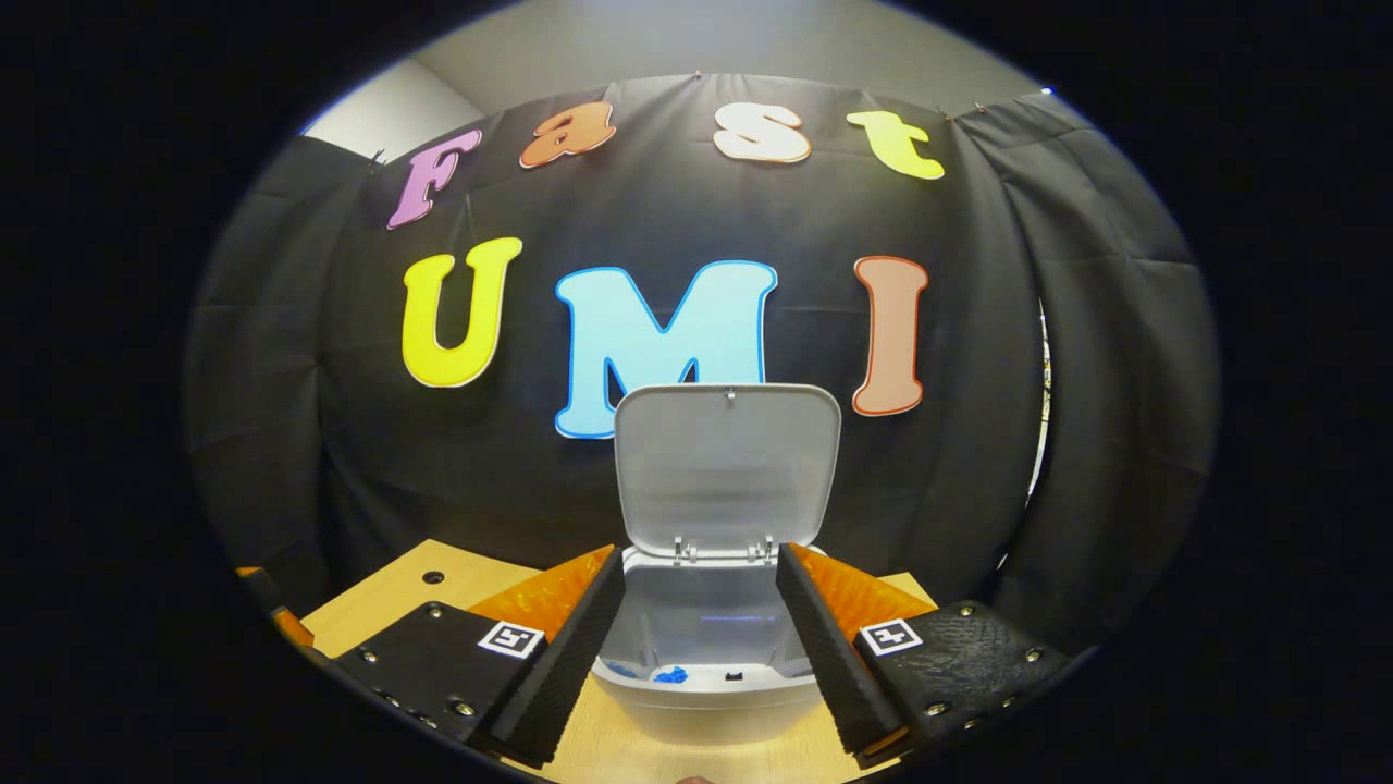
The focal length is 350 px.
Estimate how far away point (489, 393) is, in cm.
52.8
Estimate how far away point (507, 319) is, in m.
0.507
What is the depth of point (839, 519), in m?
0.570
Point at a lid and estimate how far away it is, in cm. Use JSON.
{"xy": [723, 444], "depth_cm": 28.1}
